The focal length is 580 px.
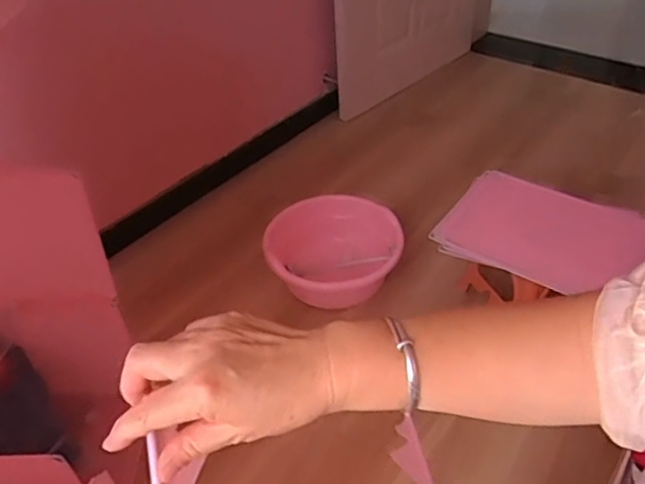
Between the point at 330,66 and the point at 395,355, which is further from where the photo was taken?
the point at 330,66

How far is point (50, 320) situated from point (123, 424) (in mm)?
1110

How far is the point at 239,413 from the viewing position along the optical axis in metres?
0.308

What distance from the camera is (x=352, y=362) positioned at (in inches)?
12.54

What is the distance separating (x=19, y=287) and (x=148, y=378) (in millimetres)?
1083

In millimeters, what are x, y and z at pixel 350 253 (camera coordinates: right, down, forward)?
(87, 37, 1812)

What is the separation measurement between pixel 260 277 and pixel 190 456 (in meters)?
1.875

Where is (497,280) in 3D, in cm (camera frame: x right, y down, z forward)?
(48.9, 10.8, 161.5)

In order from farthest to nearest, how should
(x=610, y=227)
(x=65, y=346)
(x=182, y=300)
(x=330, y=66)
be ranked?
(x=330, y=66) > (x=182, y=300) > (x=610, y=227) > (x=65, y=346)

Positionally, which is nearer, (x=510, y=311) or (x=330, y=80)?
(x=510, y=311)

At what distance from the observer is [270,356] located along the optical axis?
1.057 ft

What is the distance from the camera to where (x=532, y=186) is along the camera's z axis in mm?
1629

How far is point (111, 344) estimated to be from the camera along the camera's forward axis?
1.358 m

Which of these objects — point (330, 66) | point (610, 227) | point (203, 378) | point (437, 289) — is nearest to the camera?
point (203, 378)

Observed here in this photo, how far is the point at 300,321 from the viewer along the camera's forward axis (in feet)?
7.388

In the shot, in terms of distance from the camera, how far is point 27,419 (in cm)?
132.3

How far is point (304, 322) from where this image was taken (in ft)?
7.441

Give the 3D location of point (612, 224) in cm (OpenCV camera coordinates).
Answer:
(74.3, -4.4, 147.5)

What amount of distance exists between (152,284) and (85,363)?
711mm

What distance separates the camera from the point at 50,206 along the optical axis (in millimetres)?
1172

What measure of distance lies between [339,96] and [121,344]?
1.841 metres

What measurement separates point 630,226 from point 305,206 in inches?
35.94

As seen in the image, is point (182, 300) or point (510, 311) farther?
point (182, 300)
